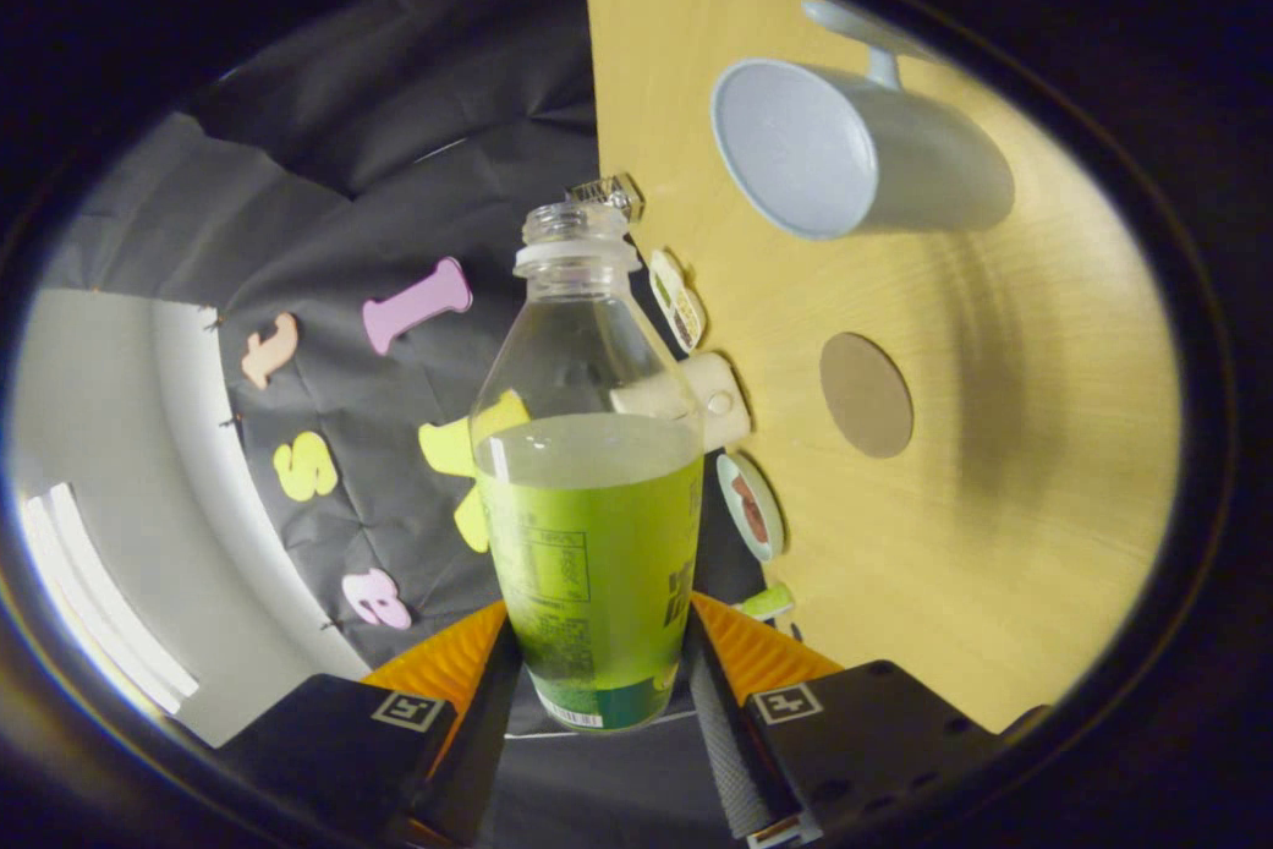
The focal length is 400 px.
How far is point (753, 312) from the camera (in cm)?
42.3
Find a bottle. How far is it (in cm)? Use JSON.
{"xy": [587, 450], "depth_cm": 8.6}
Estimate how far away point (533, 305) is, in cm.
9.5
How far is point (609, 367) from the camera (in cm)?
8.9
